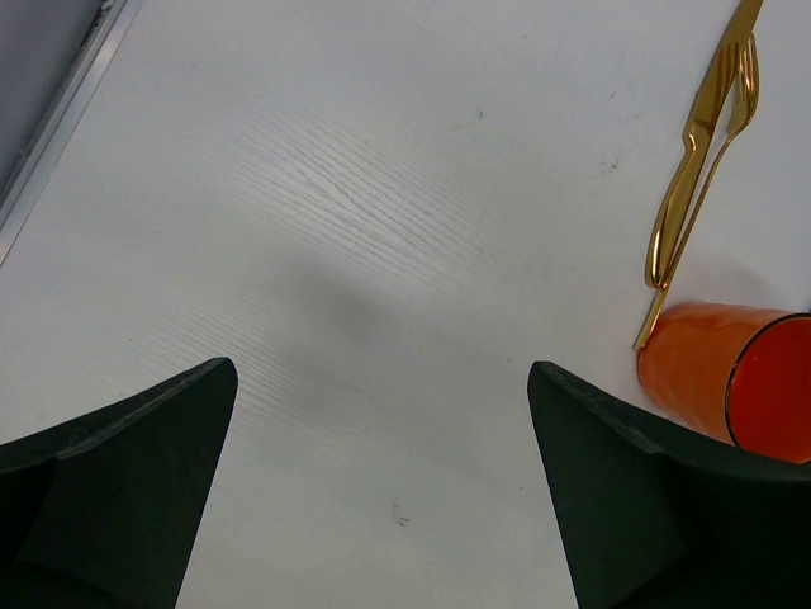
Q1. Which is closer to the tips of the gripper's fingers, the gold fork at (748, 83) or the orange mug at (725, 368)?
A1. orange mug

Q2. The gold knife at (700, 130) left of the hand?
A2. Nope

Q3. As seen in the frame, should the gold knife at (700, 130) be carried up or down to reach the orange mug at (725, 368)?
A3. down

